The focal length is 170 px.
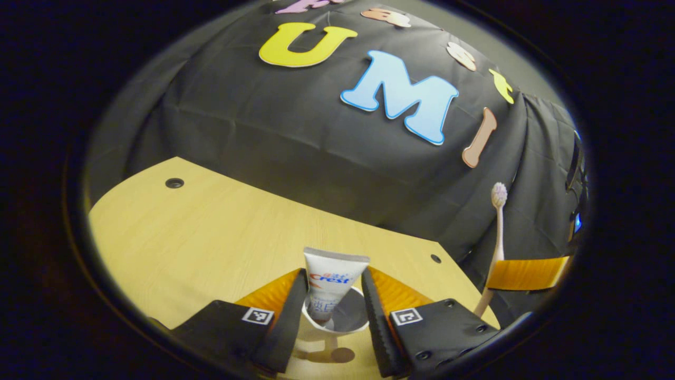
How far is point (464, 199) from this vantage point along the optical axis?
0.575m

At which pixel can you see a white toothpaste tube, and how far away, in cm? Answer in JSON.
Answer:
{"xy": [333, 279], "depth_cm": 10.3}

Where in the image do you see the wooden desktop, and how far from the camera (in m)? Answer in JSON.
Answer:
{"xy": [210, 237], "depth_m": 0.234}

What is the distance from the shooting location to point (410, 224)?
618 millimetres

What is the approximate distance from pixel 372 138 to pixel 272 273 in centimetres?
47.0

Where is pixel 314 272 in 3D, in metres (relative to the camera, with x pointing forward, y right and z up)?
(0.103, -0.016, -0.063)

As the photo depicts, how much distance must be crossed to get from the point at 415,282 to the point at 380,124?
20.37 inches

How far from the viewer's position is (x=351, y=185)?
53.8cm

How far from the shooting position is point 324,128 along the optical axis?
460 millimetres

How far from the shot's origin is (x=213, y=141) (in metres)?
0.440

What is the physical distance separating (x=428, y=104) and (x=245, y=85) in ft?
2.051

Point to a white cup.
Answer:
(346,331)

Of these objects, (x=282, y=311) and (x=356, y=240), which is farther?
(x=356, y=240)

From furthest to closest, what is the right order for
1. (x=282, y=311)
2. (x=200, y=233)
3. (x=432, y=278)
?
1. (x=432, y=278)
2. (x=200, y=233)
3. (x=282, y=311)

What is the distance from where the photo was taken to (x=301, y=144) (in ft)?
1.557

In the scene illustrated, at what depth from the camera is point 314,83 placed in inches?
15.72

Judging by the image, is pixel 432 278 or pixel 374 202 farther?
pixel 374 202

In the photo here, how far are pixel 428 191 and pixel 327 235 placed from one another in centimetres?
41.5

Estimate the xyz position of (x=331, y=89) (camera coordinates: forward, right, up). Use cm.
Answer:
(41.0, -1.8, 34.6)

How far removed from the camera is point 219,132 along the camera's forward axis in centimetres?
43.1
